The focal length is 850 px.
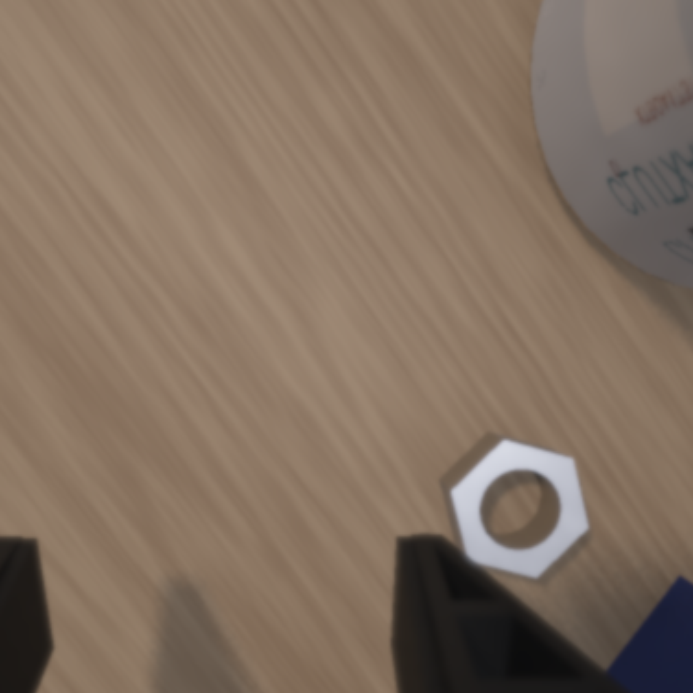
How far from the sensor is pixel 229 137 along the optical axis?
0.134 meters

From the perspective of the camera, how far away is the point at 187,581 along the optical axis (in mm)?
135

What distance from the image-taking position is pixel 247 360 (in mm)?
135

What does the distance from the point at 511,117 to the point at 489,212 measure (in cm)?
1.5

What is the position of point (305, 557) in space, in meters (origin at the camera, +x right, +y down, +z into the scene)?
(-0.007, 0.034, 0.137)

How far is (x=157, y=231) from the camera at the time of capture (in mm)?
133

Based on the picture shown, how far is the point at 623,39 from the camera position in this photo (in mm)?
99

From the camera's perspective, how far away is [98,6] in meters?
0.132

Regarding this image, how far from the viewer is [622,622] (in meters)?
0.141

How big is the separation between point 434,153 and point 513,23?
23 millimetres

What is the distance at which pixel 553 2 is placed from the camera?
4.89 inches

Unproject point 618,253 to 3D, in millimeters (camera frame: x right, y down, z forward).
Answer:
(42, -14, 133)
